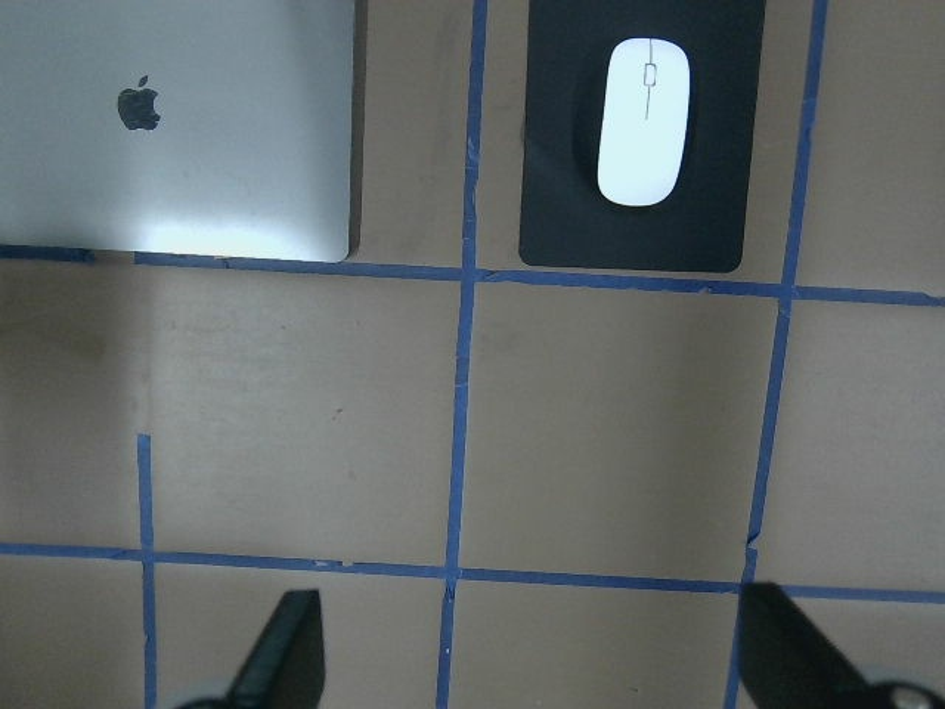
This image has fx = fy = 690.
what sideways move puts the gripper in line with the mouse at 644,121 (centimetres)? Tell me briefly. Estimate: 10.3 cm to the right.
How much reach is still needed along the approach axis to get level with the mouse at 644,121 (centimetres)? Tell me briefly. 33.5 cm ahead.
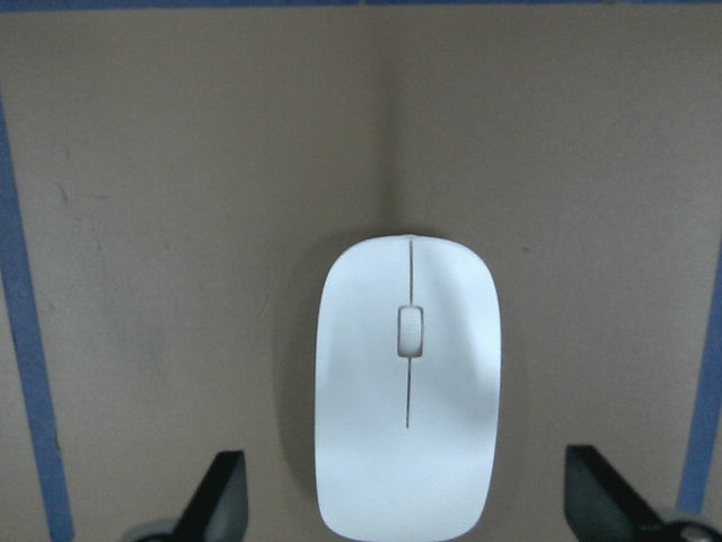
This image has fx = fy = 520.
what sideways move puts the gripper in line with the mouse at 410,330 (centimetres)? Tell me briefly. Estimate: 0.3 cm to the right.
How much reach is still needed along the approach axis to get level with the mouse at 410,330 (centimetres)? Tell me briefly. 1.1 cm ahead.
